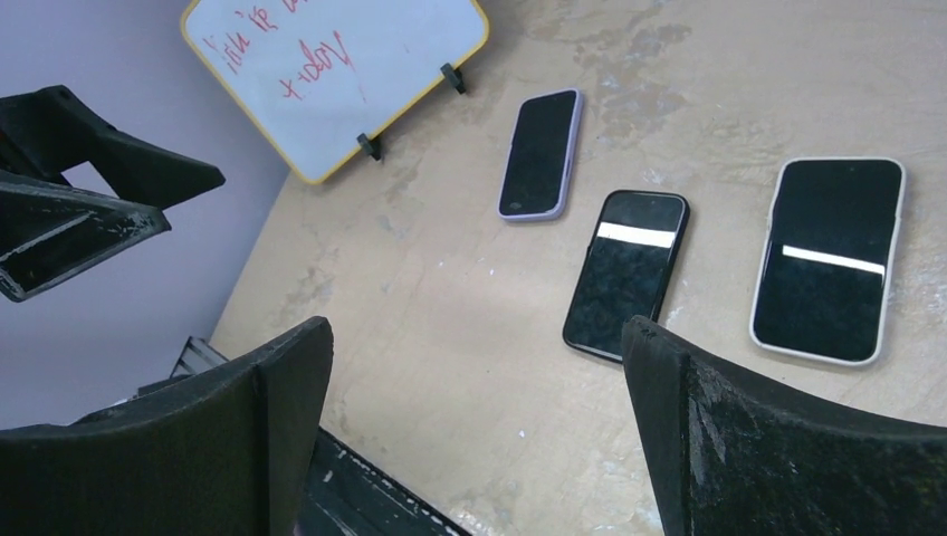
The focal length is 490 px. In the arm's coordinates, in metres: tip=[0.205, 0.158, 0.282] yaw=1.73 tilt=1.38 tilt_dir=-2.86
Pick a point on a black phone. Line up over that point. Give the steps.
Black phone: pixel (625, 274)
Going straight down, the gripper lands at: (686, 428)
Error right in the image ≈ -0.024 m
Error up in the image ≈ 0.127 m
Image right, in the arm's axes = (cos(yaw), sin(yaw)) = (cos(1.73), sin(1.73)) = (-0.159, 0.987)
Image up, in the arm's axes = (-sin(yaw), cos(yaw)) = (-0.987, -0.159)
Move = error right × image right + error up × image up = -0.024 × (-0.159, 0.987) + 0.127 × (-0.987, -0.159) = (-0.122, -0.044) m
Goal = tip + move = (0.205, 0.158) + (-0.122, -0.044) = (0.083, 0.114) m
Distance to move = √((-0.122)² + (-0.044)²) = 0.130 m
Lined up before moving (within 0.02 m)? 0.130 ≥ 0.02, so no
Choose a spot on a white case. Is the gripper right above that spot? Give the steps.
White case: pixel (829, 259)
Going straight down, the gripper lands at: (686, 428)
Error right in the image ≈ 0.117 m
Error up in the image ≈ 0.102 m
Image right, in the arm's axes = (cos(yaw), sin(yaw)) = (cos(1.73), sin(1.73)) = (-0.159, 0.987)
Image up, in the arm's axes = (-sin(yaw), cos(yaw)) = (-0.987, -0.159)
Move = error right × image right + error up × image up = 0.117 × (-0.159, 0.987) + 0.102 × (-0.987, -0.159) = (-0.119, 0.099) m
Goal = tip + move = (0.205, 0.158) + (-0.119, 0.099) = (0.086, 0.257) m
Distance to move = √((-0.119)² + 0.099²) = 0.155 m
Lined up (within 0.02 m)? 0.155 ≥ 0.02, so no
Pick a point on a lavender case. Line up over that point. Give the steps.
Lavender case: pixel (541, 153)
Going straight down, the gripper lands at: (686, 428)
Error right in the image ≈ -0.091 m
Error up in the image ≈ 0.283 m
Image right, in the arm's axes = (cos(yaw), sin(yaw)) = (cos(1.73), sin(1.73)) = (-0.159, 0.987)
Image up, in the arm's axes = (-sin(yaw), cos(yaw)) = (-0.987, -0.159)
Move = error right × image right + error up × image up = -0.091 × (-0.159, 0.987) + 0.283 × (-0.987, -0.159) = (-0.265, -0.135) m
Goal = tip + move = (0.205, 0.158) + (-0.265, -0.135) = (-0.060, 0.023) m
Distance to move = √((-0.265)² + (-0.135)²) = 0.297 m
Lined up before moving (within 0.02 m)? 0.297 ≥ 0.02, so no
